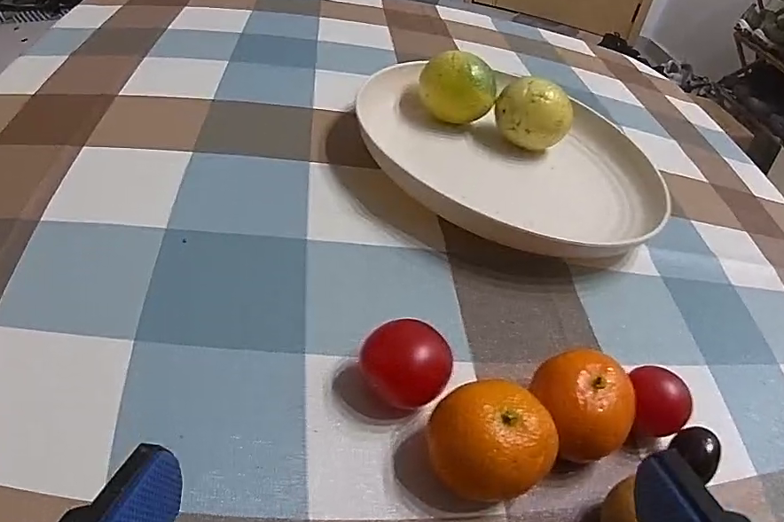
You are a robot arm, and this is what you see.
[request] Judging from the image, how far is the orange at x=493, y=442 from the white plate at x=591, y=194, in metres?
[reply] about 0.225 metres
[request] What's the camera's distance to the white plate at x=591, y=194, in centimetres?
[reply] about 33.5 centimetres
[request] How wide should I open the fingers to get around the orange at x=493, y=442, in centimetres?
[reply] about 4.1 centimetres
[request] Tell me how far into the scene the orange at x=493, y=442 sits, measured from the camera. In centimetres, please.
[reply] about 16.3 centimetres
